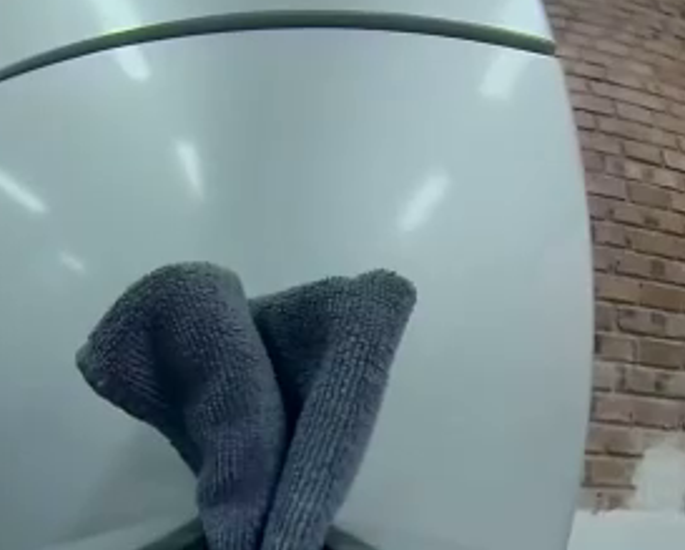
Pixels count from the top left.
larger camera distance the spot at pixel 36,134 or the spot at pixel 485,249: The spot at pixel 36,134
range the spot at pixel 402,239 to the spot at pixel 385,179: 25 millimetres
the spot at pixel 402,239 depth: 138 millimetres
